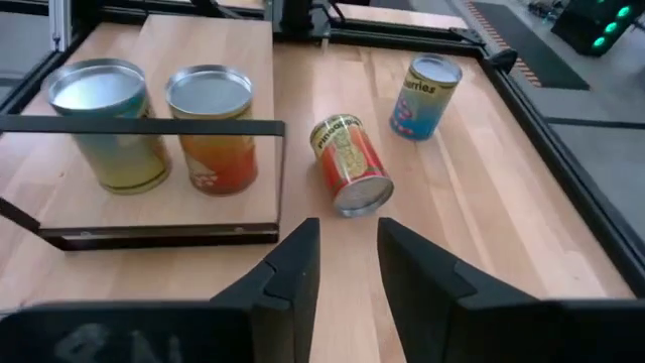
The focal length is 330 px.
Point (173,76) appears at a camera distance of 262 millimetres.
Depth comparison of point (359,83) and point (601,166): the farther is point (601,166).
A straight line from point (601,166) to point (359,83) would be 2045 millimetres long.
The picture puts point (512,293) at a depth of 61 millimetres.
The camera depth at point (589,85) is 2532 millimetres.
